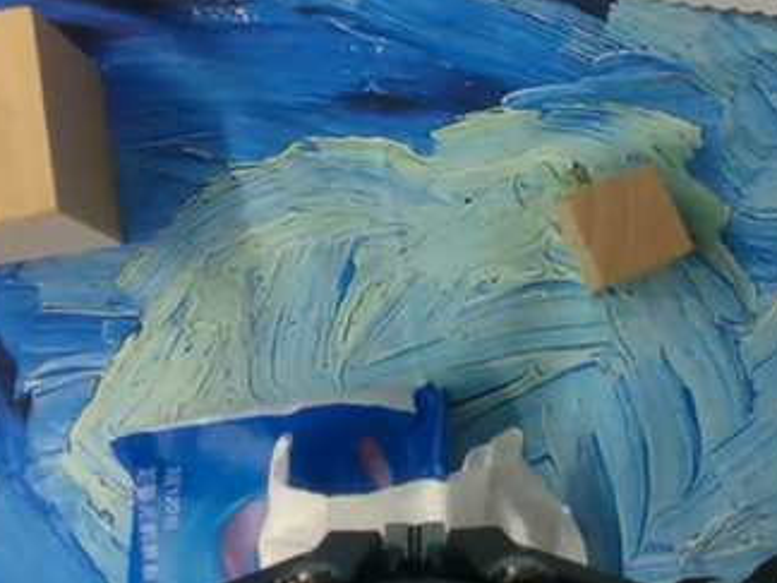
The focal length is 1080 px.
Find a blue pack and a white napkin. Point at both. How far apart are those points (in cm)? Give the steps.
Blue pack: pixel (370, 437), depth ≈ 29.8 cm
White napkin: pixel (492, 495), depth ≈ 29.1 cm
Difference in the image plane ≈ 3.6 cm
Depth difference = 29.8 - 29.1 = 0.7 cm
Distance = √(difference in the image plane² + depth difference²) = √(3.6² + 0.7²) = 3.7 cm
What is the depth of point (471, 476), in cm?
28.1
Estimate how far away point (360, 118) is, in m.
0.351
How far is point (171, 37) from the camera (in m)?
0.356
